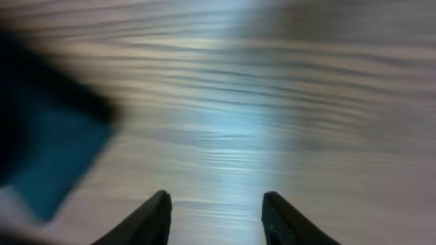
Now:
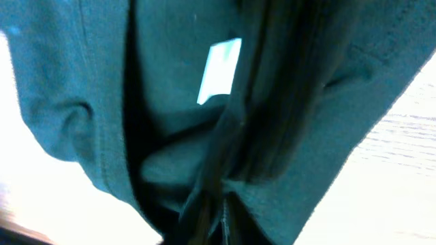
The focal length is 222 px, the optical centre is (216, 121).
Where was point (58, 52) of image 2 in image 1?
out of view
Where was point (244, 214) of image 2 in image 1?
on the gripper
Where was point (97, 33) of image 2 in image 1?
out of view
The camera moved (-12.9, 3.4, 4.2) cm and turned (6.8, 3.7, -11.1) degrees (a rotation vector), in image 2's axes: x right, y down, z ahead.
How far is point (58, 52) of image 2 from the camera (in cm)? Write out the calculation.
Match in image 1: out of view, so can't triangulate
Depth: about 15.9 cm
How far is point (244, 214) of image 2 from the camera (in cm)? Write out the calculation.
Match in image 1: it moves with the camera, so can't triangulate
Depth: about 7.0 cm
